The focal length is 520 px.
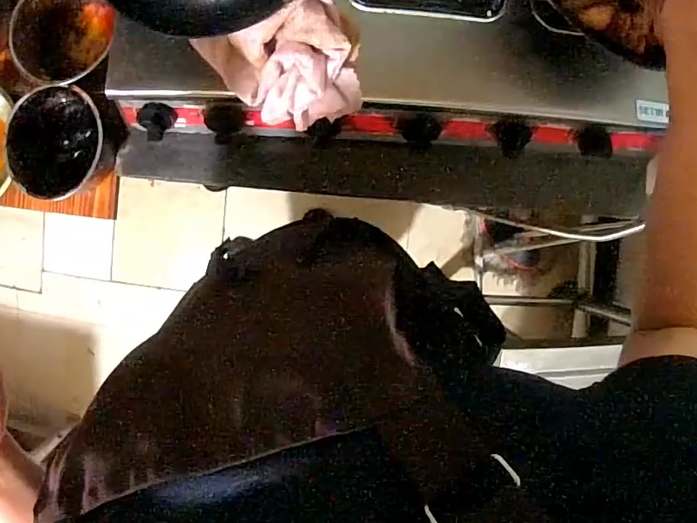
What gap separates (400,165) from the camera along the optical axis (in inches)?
23.20

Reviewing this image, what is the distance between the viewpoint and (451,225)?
1391 mm

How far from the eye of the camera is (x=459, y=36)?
504 millimetres

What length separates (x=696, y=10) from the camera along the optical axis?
242 millimetres

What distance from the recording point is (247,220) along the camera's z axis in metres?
1.403

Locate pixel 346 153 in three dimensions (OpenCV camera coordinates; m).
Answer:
(-0.003, -0.122, 0.580)

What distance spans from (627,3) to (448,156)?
26.7cm

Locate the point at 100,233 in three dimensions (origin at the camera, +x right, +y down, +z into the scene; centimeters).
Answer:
(-71.5, -6.1, 137.4)

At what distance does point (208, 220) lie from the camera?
4.457 feet

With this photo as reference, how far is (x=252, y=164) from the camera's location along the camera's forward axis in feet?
1.931

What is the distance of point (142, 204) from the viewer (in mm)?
1349

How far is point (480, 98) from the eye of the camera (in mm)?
528

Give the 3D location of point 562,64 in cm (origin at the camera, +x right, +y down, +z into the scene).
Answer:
(24.2, -21.3, 51.0)
